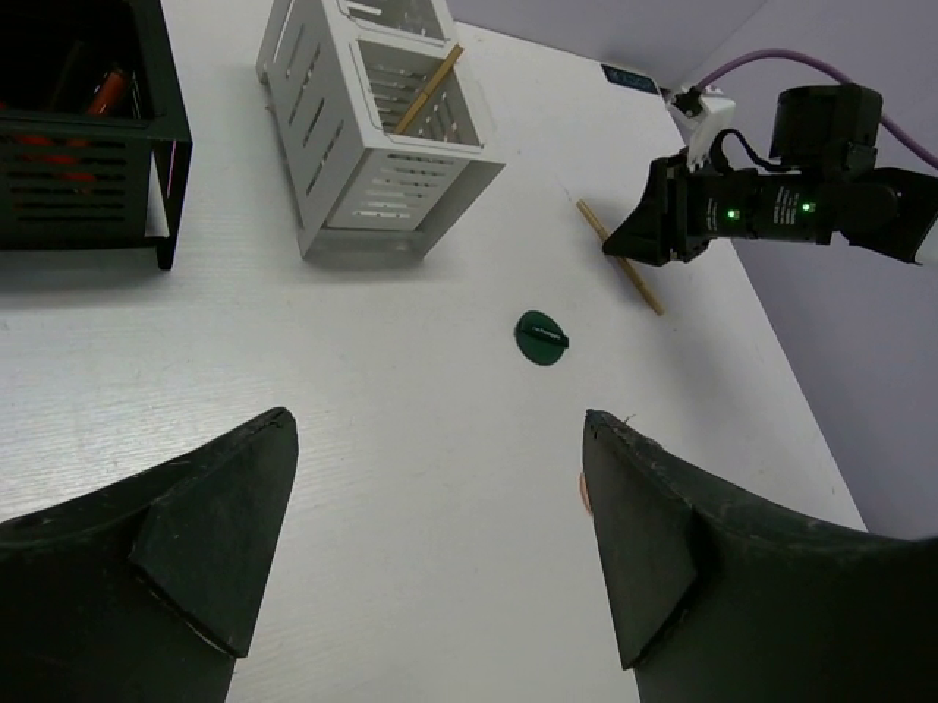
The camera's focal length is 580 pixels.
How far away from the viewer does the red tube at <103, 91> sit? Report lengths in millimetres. 302 millimeters
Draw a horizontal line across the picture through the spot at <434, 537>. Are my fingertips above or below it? above
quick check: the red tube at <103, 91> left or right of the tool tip left
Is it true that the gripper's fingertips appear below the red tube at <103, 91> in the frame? yes
